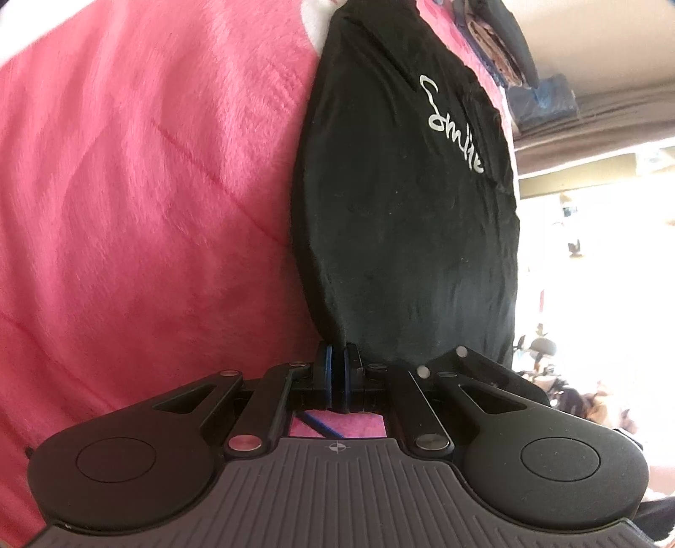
Taking depth into account, what's the distance between the point at (416, 360) and the point at (526, 150) in cm?
Answer:
I get 172 cm.
In this picture, how far from the camera is the black T-shirt near (401, 232) in cm?
Answer:
The black T-shirt near (401, 232) sits about 28 cm away.
Camera distance of the point at (526, 150) in cm?
Answer:
I'd say 145 cm.
How far is the pink blanket near (147, 210) from where the picture was taken in cm?
Answer:
Estimated at 14 cm.
How far away does the point at (122, 381) sit from the point where this was shot in cm?
Answer:
Somewhere near 12 cm.
